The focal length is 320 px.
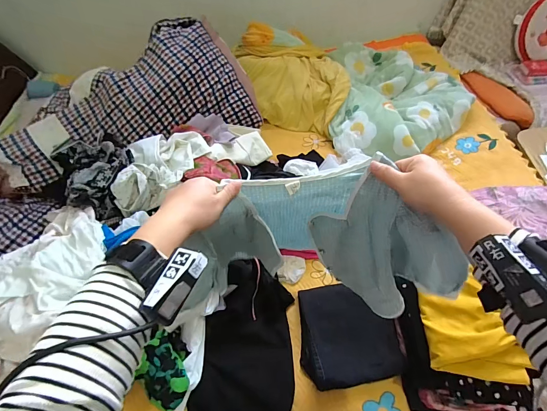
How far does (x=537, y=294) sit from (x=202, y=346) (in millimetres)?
784

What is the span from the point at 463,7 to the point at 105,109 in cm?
168.5

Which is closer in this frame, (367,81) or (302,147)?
(302,147)

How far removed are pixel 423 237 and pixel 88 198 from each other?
925 mm

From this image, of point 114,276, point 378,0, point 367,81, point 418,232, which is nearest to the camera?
point 114,276

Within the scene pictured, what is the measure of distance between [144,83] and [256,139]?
43.0cm

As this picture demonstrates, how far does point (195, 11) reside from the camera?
174.0 cm

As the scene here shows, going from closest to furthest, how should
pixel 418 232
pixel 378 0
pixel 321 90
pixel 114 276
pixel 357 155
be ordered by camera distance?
pixel 114 276, pixel 418 232, pixel 357 155, pixel 321 90, pixel 378 0

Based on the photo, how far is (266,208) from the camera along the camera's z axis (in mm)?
525

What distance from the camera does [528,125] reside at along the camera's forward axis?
4.279 ft

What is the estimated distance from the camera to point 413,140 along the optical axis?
1157mm

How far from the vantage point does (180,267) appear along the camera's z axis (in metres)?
0.304

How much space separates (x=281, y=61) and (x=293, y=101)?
213 mm

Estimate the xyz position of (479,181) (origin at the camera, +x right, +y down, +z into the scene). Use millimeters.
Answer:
(715, -85, 1100)

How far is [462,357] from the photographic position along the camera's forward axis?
2.122 ft

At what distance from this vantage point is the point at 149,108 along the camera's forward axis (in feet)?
3.653

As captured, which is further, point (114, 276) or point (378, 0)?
point (378, 0)

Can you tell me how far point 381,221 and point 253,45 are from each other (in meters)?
1.211

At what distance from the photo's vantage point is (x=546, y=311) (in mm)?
244

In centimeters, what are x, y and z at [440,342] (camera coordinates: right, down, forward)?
(35.1, 28.7, 67.4)

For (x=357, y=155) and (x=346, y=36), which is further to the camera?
(x=346, y=36)

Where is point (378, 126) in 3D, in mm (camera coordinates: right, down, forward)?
(397, -300, 1200)

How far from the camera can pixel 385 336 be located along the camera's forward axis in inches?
33.60
